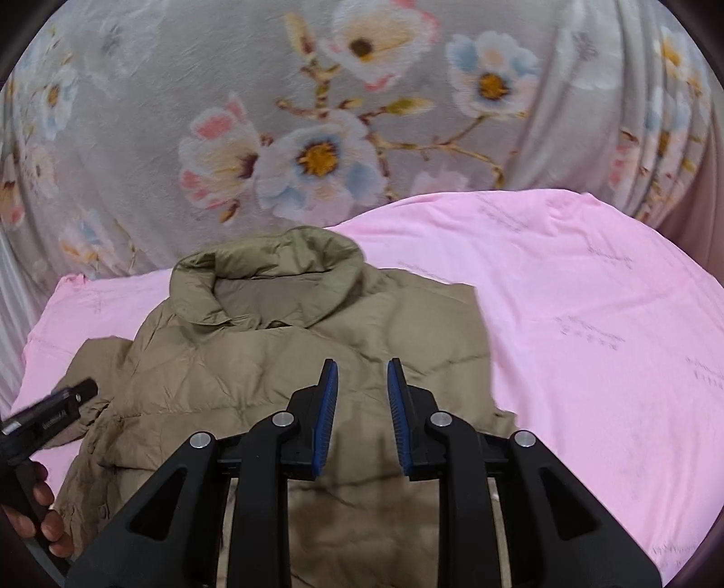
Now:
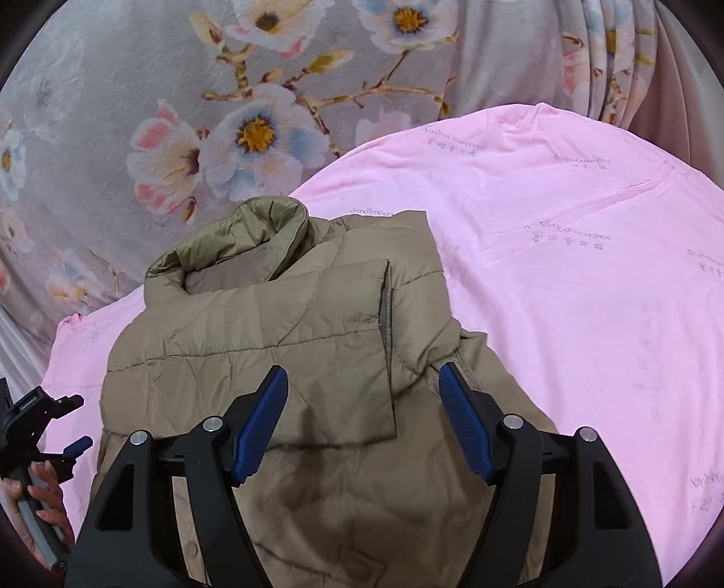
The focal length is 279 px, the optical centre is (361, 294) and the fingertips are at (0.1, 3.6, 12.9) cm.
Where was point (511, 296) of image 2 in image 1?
[536, 382]
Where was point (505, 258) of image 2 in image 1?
[536, 345]
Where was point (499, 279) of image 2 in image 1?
[529, 364]
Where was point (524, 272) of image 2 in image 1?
[550, 361]
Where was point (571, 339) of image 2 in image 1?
[578, 426]
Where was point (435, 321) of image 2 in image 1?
[481, 404]
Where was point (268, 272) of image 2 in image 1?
[319, 311]
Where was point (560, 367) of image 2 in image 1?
[567, 448]
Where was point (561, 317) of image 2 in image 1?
[574, 407]
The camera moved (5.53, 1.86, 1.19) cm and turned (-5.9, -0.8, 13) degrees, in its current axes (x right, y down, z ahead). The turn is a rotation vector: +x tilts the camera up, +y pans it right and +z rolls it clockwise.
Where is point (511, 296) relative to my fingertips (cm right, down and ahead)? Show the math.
Match in image 1: (536, 382)
Lens distortion: too large to triangulate
Depth by eye: about 19.7 cm
Right of the camera: about 11.7 cm
Down from the camera: about 0.2 cm
Offset = (right, down, depth) - fingertips = (11.7, 0.2, 19.7) - (0.1, 3.6, 12.9) = (11.6, -3.4, 6.8) cm
Between the fingers? no
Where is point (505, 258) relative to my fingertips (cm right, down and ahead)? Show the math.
Match in image 1: (536, 345)
Lens distortion: too large to triangulate
Depth by eye: about 22.5 cm
Right of the camera: about 12.8 cm
Down from the camera: about -3.2 cm
Offset = (right, down, depth) - fingertips = (12.8, -3.2, 22.5) - (0.1, 3.6, 12.9) = (12.7, -6.8, 9.6) cm
Between the fingers? no
